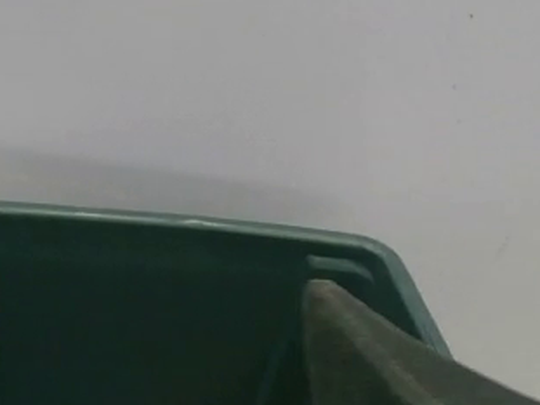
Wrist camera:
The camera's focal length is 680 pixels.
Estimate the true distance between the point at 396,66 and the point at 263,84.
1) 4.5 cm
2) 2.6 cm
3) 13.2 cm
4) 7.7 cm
4
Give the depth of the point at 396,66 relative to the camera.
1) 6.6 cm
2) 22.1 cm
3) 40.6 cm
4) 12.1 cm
3
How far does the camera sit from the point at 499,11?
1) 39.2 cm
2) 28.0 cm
1
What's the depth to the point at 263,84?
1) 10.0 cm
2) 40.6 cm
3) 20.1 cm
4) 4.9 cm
2
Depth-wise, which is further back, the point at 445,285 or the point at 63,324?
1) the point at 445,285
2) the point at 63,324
1
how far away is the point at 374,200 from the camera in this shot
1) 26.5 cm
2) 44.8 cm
2
